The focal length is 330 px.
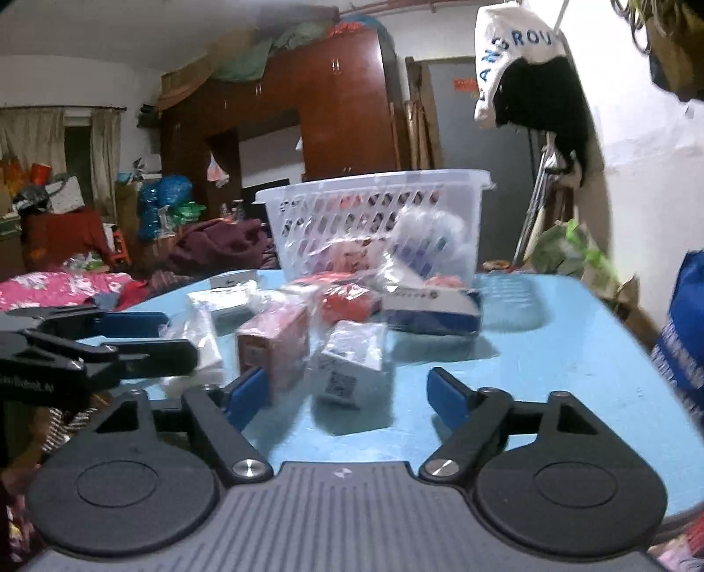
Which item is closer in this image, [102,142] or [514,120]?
[514,120]

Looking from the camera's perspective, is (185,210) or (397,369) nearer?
(397,369)

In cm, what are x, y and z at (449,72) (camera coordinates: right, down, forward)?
(85.7, -188.0, 223.3)

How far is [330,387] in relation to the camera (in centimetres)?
14.0

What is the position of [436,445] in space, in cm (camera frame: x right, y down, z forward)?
(4.0, 6.8, 13.3)

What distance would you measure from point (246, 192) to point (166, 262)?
243.1cm

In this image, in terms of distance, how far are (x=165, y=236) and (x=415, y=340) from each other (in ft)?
10.864

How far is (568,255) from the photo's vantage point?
79.4 centimetres

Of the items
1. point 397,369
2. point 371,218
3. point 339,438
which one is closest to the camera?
point 339,438

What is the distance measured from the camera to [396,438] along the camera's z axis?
141 mm

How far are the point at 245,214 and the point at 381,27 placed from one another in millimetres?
2327

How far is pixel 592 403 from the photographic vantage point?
0.442 ft

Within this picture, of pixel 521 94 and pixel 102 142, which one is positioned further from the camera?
pixel 102 142

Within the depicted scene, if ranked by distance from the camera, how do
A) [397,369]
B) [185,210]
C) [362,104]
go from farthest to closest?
[185,210] → [362,104] → [397,369]

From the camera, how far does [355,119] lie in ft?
7.675

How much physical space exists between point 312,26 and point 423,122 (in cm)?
135.3

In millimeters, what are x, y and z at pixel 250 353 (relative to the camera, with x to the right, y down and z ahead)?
(-45, 27, 144)

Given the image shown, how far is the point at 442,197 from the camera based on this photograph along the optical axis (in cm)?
30.1

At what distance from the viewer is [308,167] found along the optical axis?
2.608 meters

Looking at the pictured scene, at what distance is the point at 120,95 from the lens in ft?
9.087

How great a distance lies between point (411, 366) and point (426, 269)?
0.156 m

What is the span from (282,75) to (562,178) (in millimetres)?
2466

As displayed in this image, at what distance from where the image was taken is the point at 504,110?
39.57 inches
